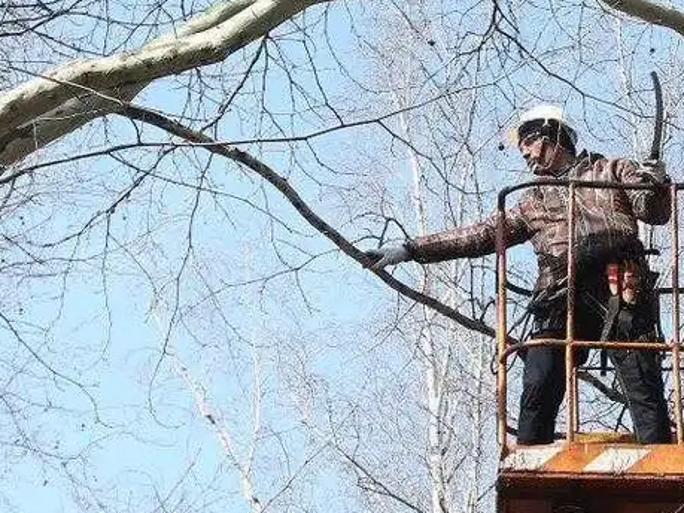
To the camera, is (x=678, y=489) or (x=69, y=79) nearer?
(x=69, y=79)

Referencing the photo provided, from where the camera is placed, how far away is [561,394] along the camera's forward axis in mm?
7244

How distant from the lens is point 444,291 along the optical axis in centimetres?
1538

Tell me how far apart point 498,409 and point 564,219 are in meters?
0.88

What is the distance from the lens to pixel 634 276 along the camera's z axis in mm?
7272

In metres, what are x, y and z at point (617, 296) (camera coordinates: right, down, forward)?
(0.95, 0.14, 7.23)

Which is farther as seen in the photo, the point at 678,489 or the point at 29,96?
the point at 678,489

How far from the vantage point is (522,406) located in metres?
7.21

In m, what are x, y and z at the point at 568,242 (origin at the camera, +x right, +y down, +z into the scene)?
(0.77, -0.05, 7.11)

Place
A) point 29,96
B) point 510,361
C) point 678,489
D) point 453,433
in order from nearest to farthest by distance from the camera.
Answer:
point 29,96
point 678,489
point 510,361
point 453,433

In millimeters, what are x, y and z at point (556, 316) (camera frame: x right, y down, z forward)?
(757, 213, 7384)

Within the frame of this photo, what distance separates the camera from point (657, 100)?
6.98m

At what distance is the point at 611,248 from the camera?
7.24 m

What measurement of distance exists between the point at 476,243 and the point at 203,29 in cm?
189

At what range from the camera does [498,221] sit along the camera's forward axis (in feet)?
24.0

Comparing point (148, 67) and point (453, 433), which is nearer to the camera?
point (148, 67)

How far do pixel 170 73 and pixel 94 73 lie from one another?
0.77 feet

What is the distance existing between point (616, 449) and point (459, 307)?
28.5 ft

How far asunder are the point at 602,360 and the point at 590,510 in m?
0.85

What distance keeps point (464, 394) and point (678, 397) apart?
8325 mm

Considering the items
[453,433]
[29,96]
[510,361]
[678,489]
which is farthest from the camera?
[453,433]

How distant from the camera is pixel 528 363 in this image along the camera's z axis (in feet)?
23.8

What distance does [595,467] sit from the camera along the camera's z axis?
668cm
